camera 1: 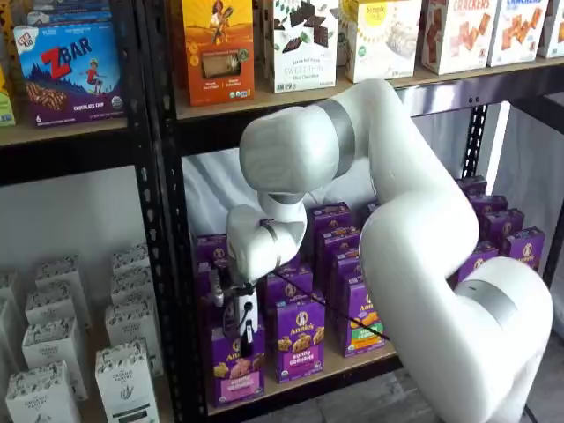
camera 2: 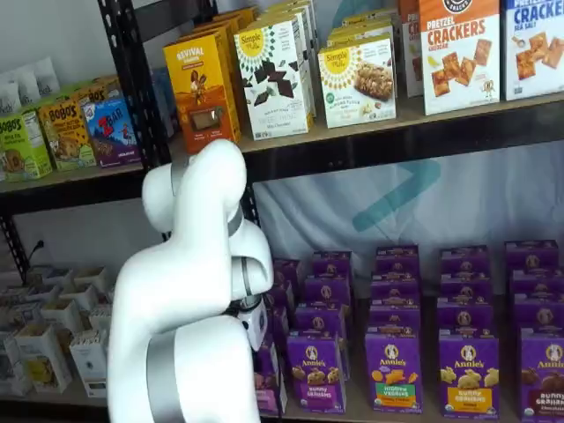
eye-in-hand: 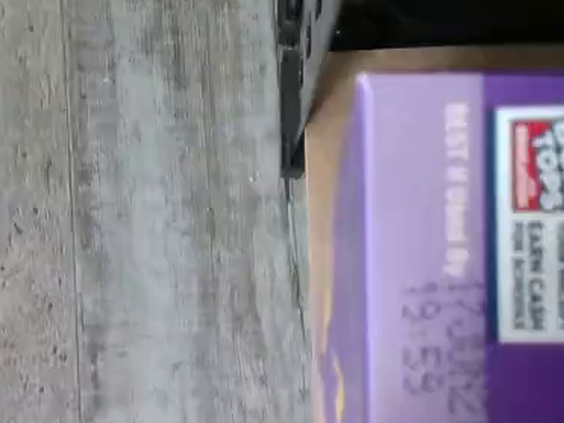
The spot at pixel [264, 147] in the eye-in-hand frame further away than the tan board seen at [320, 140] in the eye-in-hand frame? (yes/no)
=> Yes
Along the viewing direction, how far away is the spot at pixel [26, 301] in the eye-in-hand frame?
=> About 14.3 in
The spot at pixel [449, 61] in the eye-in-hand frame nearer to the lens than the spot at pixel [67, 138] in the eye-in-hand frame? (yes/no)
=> Yes
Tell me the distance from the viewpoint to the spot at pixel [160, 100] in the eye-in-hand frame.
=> About 14.7 in
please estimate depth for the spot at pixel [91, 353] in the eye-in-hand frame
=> About 14.3 in
